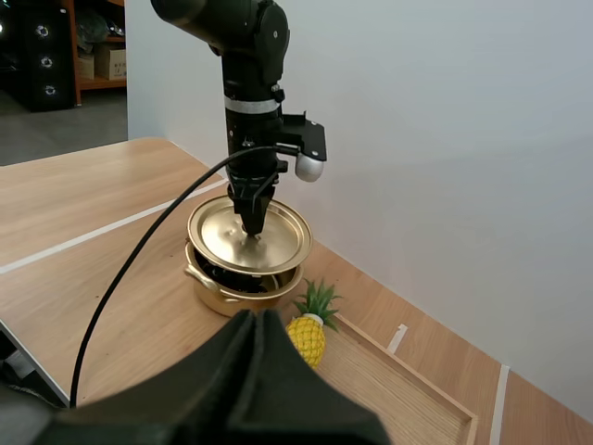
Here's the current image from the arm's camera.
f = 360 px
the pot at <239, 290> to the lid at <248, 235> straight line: 3 inches
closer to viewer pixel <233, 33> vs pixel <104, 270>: Pixel <233, 33>
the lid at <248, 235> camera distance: 19 inches
